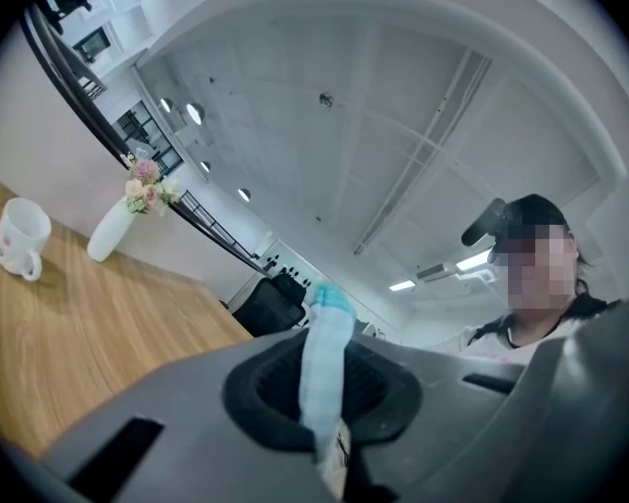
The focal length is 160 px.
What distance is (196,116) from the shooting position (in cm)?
235.0

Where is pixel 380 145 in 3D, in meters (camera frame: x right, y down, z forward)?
(1.059, -1.682, 2.228)

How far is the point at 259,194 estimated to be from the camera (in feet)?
18.77

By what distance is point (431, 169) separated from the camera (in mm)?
1850

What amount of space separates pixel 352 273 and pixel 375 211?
2.48 meters

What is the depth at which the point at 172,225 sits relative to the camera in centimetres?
50.4

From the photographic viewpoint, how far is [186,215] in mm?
551

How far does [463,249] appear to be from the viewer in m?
2.41

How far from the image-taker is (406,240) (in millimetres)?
3438

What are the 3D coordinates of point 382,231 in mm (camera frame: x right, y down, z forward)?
(1608, -463, 3722)

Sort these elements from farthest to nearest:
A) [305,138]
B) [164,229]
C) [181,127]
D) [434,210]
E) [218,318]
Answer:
1. [181,127]
2. [305,138]
3. [434,210]
4. [218,318]
5. [164,229]

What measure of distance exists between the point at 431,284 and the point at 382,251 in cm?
167.3

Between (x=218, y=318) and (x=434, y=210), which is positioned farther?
(x=434, y=210)

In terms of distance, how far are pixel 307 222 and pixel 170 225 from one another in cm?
534.5

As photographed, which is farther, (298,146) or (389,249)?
(389,249)

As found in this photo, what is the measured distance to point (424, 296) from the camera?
159.45 inches

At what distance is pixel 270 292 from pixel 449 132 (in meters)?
2.61
